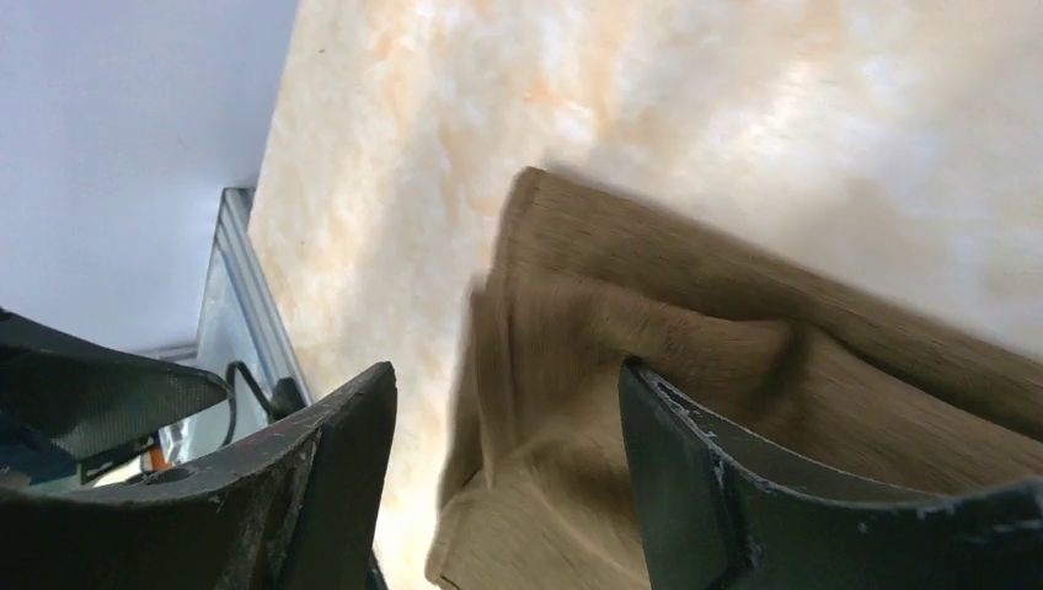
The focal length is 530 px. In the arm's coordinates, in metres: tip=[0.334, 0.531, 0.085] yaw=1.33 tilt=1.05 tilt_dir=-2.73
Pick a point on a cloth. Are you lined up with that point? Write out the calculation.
Cloth: at (875, 390)
Where the gripper would land if it went straight down: (599, 350)
Offset right in the picture ≈ 0.078 m
Offset up in the picture ≈ 0.002 m
Picture right, in the arm's axes = (cos(yaw), sin(yaw)) = (cos(1.33), sin(1.33)) = (0.238, 0.971)
Picture up, in the arm's axes = (-sin(yaw), cos(yaw)) = (-0.971, 0.238)
Move = offset right · picture right + offset up · picture up = 0.078 · (0.238, 0.971) + 0.002 · (-0.971, 0.238) = (0.017, 0.076) m
Target = tip + move = (0.334, 0.531) + (0.017, 0.076) = (0.351, 0.607) m
Distance to move = √(0.017² + 0.076²) = 0.078 m
Lined up (within 0.02 m)? 0.078 ≥ 0.02, so no
